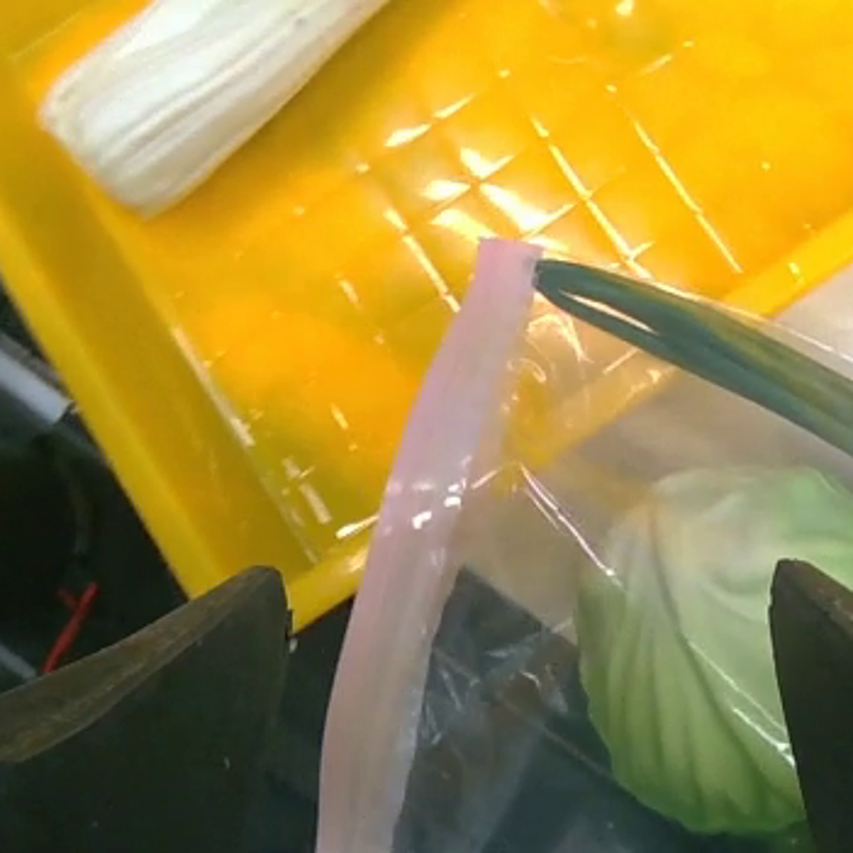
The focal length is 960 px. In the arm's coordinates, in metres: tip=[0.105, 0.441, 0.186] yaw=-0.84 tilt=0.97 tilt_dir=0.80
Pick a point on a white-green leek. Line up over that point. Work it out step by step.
White-green leek: at (181, 86)
Spot straight below the gripper: (602, 568)
Offset right in the picture ≈ -0.121 m
Offset up in the picture ≈ 0.146 m
Picture right, in the arm's axes = (cos(yaw), sin(yaw)) = (cos(-0.84), sin(-0.84)) = (0.667, -0.745)
Picture up, in the arm's axes = (-sin(yaw), cos(yaw)) = (0.745, 0.667)
Move = offset right * picture right + offset up * picture up = -0.121 * (0.667, -0.745) + 0.146 * (0.745, 0.667) = (0.028, 0.188) m
New position = tip + move = (0.105, 0.441) + (0.028, 0.188) = (0.133, 0.629) m
Length of the move = sqrt(0.028^2 + 0.188^2) = 0.190 m
Already lined up (within 0.02 m)? 0.190 >= 0.02, so no
